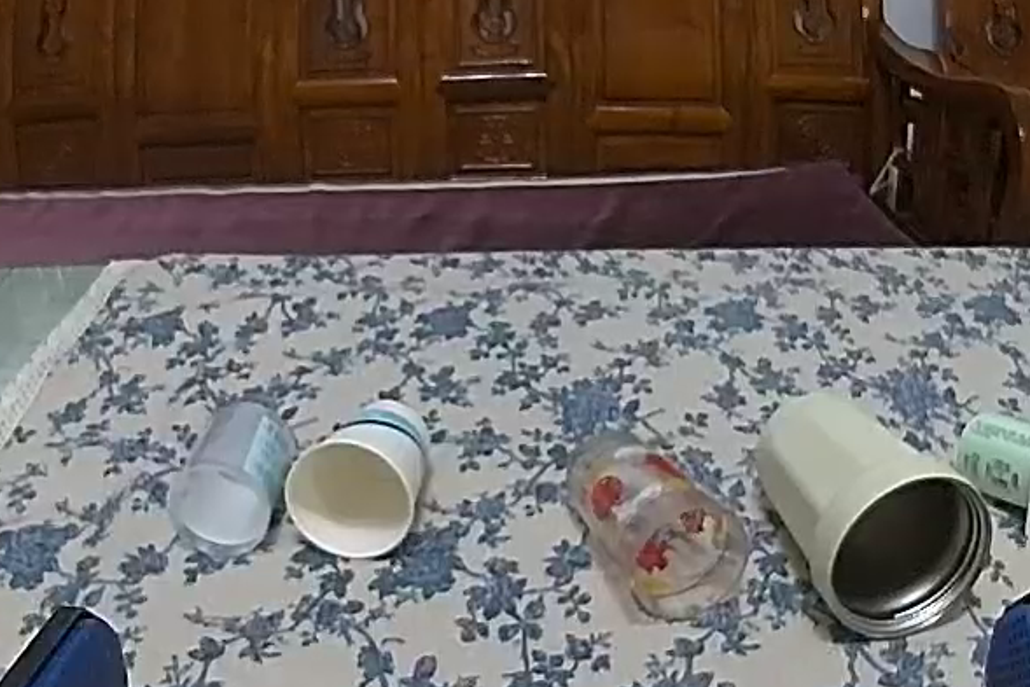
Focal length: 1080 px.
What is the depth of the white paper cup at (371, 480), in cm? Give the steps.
Real size ≈ 6.9 cm
Edge pixels: (298, 459), (420, 494)
Apparent size = √((420 − 298)² + (494 − 459)²) = 127 px
Depth = focal length × real size / apparent size = 1080 × 6.9 / 127 = 58.7 cm
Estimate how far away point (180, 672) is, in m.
0.478
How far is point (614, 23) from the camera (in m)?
1.583
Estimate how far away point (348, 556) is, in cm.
57.1
